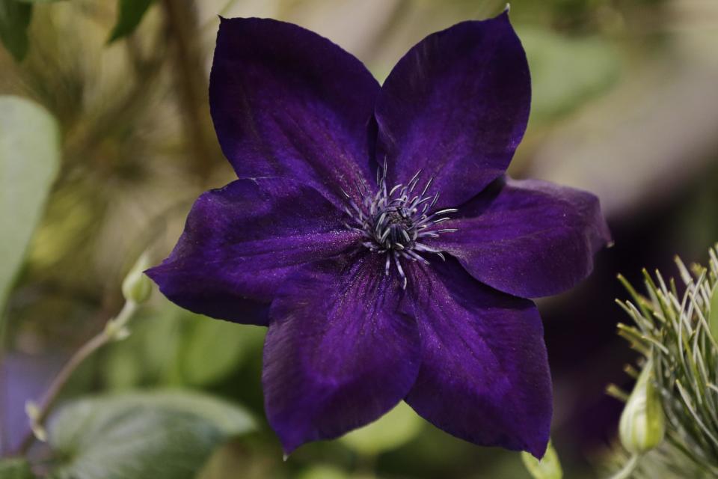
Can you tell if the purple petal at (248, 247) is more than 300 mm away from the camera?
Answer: no
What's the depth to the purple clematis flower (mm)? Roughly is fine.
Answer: Estimated at 267 mm.
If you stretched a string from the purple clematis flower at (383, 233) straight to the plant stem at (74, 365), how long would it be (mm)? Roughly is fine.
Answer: About 96 mm, straight-line.
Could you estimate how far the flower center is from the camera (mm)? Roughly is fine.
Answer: It's 269 mm away.
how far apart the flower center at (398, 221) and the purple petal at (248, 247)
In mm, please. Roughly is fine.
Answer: Best guess: 39 mm.
